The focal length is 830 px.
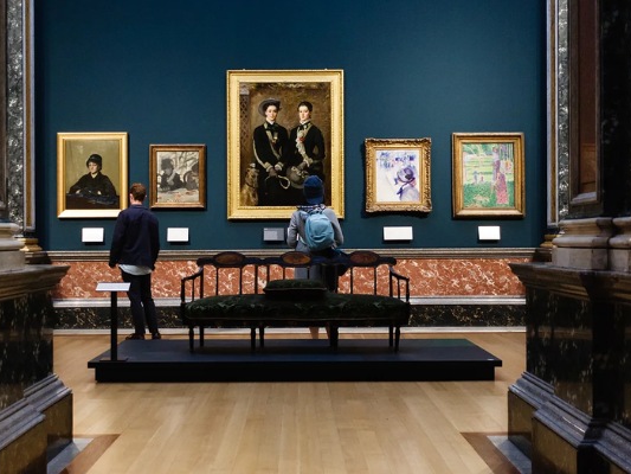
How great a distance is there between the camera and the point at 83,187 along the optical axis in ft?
36.5

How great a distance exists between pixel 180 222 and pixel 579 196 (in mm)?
7627

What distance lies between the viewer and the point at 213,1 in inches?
441

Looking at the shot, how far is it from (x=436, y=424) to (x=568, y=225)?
203 cm

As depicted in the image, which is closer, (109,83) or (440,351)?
(440,351)

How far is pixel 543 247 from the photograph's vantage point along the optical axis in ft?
36.5

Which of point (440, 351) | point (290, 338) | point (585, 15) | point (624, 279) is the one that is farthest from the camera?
point (290, 338)

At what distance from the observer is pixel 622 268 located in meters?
3.61

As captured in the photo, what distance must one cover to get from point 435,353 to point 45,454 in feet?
14.9

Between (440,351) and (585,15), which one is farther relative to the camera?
(440,351)

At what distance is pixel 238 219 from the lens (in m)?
11.1

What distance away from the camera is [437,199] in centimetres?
1127

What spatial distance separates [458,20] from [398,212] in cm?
274

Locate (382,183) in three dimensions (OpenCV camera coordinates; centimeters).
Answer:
(90, -72, 1116)

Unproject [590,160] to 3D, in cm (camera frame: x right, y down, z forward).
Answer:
(133, -37, 406)

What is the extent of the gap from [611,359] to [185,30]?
8.73m

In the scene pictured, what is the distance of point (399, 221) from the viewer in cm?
1124

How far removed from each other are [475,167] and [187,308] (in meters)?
4.99

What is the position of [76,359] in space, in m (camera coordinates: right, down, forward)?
(-2.56, 1.31, 8.80)

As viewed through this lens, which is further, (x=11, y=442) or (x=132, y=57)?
(x=132, y=57)

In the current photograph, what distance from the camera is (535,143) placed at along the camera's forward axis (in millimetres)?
11357

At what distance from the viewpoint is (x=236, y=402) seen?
653 centimetres

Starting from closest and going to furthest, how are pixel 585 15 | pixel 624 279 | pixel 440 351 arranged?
1. pixel 624 279
2. pixel 585 15
3. pixel 440 351
